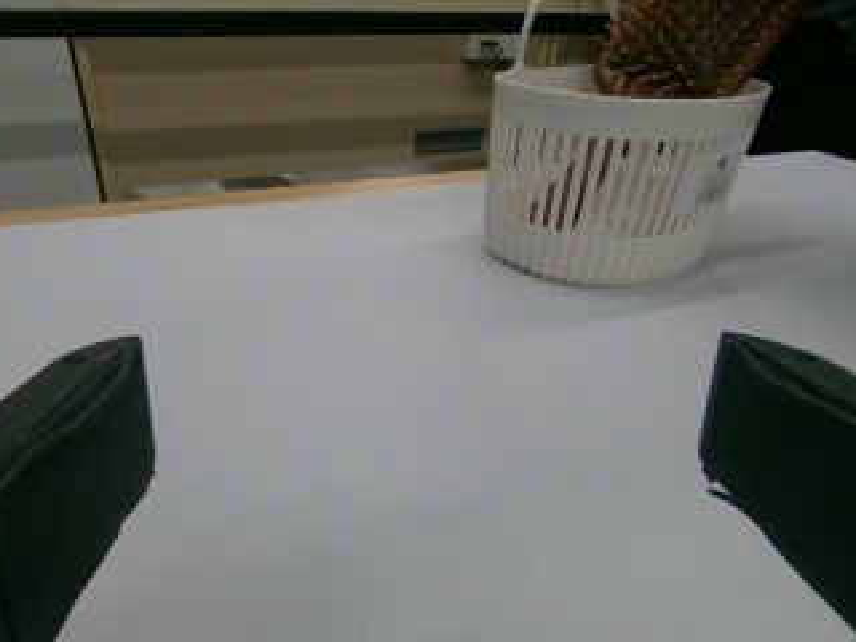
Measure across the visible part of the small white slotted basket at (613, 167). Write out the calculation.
Physical size ≈ 13.4 cm
Edges: (492, 120), (723, 205)
Size in the image = √((723 − 492)² + (205 − 120)²) = 246 px
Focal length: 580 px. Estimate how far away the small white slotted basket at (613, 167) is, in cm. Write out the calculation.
Depth = focal length × physical size ÷ size in the image = 580 × 13.4 ÷ 246 = 31.6 cm
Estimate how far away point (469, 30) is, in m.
1.160
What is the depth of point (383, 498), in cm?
19.0
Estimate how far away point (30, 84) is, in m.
1.180
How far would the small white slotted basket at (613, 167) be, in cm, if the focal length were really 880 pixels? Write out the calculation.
Depth = focal length × physical size ÷ size in the image = 880 × 13.4 ÷ 246 = 47.9 cm
